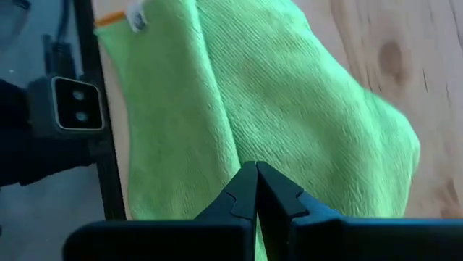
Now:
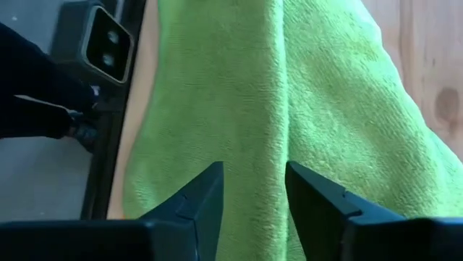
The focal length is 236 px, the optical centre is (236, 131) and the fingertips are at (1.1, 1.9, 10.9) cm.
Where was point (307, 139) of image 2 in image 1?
[252, 142]
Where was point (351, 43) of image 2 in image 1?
[272, 42]
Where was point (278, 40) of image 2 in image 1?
[204, 62]
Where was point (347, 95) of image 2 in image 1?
[279, 92]
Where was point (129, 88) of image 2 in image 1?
[111, 128]
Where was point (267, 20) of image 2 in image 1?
[189, 48]
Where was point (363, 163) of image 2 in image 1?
[306, 148]
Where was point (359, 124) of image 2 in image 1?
[295, 115]
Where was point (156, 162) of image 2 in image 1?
[148, 187]
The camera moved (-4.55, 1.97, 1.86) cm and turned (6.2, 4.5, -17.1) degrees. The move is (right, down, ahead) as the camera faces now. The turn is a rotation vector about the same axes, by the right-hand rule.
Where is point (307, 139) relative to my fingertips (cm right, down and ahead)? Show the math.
Same point in image 1: (252, 142)
Lens distortion: small
With the camera's turn undone = (252, 142) rotated by (-6.2, -4.5, 17.1) degrees = (226, 169)
Parallax in x = 226 - 307 = -81 px
Pixels from centre = 226 - 236 = -10 px
Depth = (focal length × move right - pixels from centre × move ahead) / parallax = (236 × (-4.55) - (-10) × 1.86) / (-81) = (-1073.8 - (-18.6)) / (-81) = -1055.2 / (-81) = 13.0 cm
Right of the camera = (x - centre x) × depth / focal length = (307 - 236) × 13.0 / 236 = 3.9 cm
Down from the camera = (y - centre y) × depth / focal length = (139 - 131) × 13.0 / 236 = 0.4 cm
From the fingertips = (right, down, depth) - fingertips = (3.9, 0.4, 13.0) - (1.1, 1.9, 10.9) = (2.8, -1.5, 2.1) cm
Between the fingers? no
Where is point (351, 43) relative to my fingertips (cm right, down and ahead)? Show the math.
Same point in image 1: (272, 42)
Lens distortion: small
With the camera's turn undone = (272, 42) rotated by (-6.2, -4.5, 17.1) degrees = (272, 82)
Parallax in x = 272 - 351 = -79 px
Pixels from centre = 272 - 236 = 36 px
Depth = (focal length × move right - pixels from centre × move ahead) / parallax = (236 × (-4.55) - 36 × 1.86) / (-79) = (-1073.8 - 66.96) / (-79) = -1140.76 / (-79) = 14.4 cm
Right of the camera = (x - centre x) × depth / focal length = (351 - 236) × 14.4 / 236 = 7.0 cm
Down from the camera = (y - centre y) × depth / focal length = (43 - 131) × 14.4 / 236 = -5.4 cm
From the fingertips = (right, down, depth) - fingertips = (7.0, -5.4, 14.4) - (1.1, 1.9, 10.9) = (5.9, -7.3, 3.5) cm
Between the fingers? no
